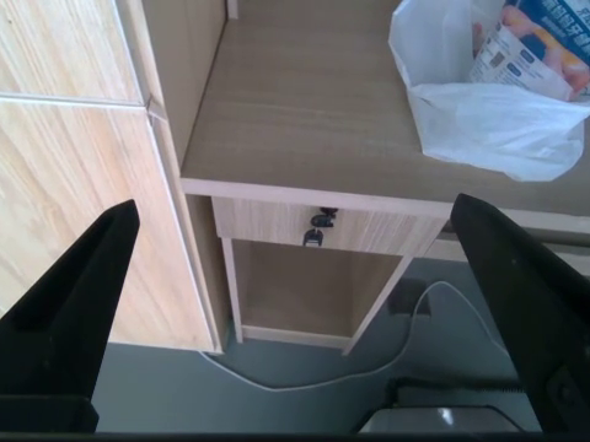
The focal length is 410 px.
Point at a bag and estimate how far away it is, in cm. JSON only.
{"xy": [497, 128], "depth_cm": 40.0}
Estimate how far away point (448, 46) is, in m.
0.529
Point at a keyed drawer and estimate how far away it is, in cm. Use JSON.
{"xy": [376, 232], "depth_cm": 50.5}
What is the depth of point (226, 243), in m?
0.604
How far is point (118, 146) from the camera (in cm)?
39.2
